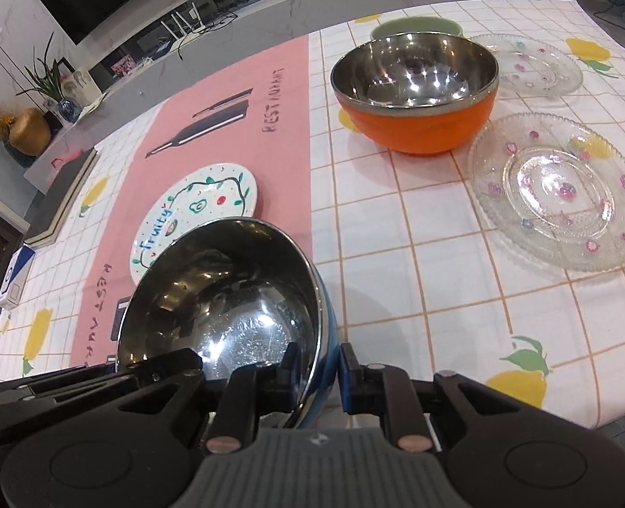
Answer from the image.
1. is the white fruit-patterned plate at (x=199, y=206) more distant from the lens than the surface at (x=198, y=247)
Yes.
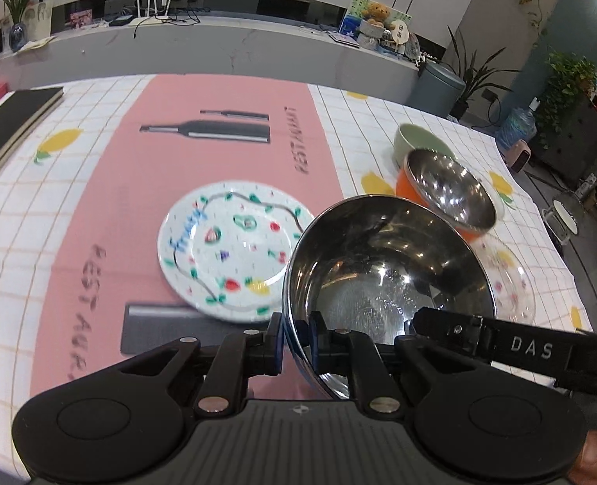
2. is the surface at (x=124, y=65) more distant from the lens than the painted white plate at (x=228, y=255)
Yes.
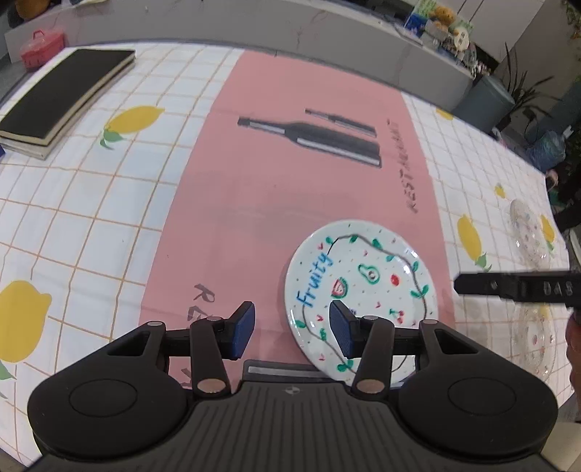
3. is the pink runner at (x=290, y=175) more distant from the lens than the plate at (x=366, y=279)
Yes.
